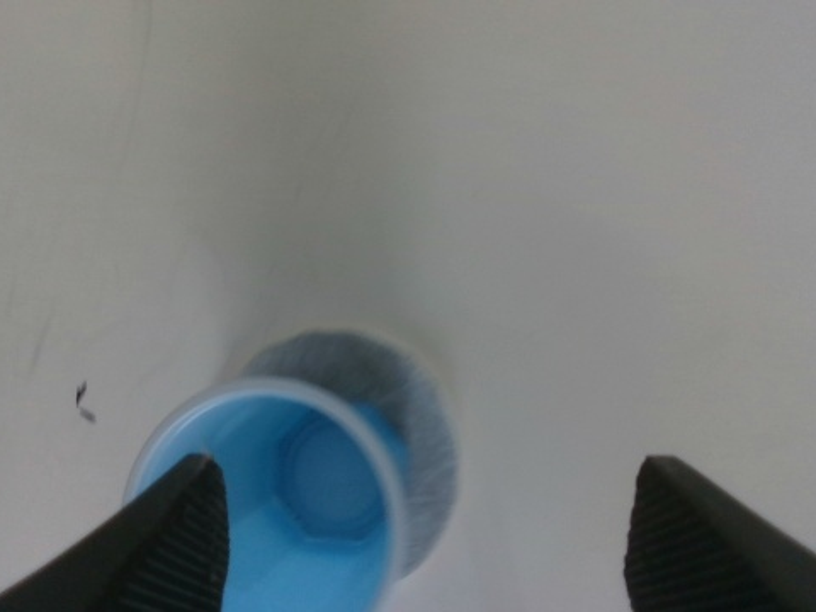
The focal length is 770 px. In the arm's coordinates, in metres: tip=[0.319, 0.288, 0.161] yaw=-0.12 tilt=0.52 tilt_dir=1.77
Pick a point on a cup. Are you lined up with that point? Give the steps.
Cup: at (289, 493)
Going straight down, the gripper lands at: (480, 465)
Offset right in the picture ≈ -0.065 m
Offset up in the picture ≈ -0.010 m
Picture right, in the arm's axes = (cos(yaw), sin(yaw)) = (cos(-0.12), sin(-0.12)) = (0.993, -0.120)
Picture up, in the arm's axes = (-sin(yaw), cos(yaw)) = (0.120, 0.993)
Move = offset right · picture right + offset up · picture up = -0.065 · (0.993, -0.120) + (-0.010) · (0.120, 0.993) = (-0.066, -0.002) m
New position = tip + move = (0.319, 0.288) + (-0.066, -0.002) = (0.253, 0.286) m
Length of the move = √((-0.066)² + (-0.002)²) = 0.066 m
Lined up (within 0.02 m)? 0.066 ≥ 0.02, so no
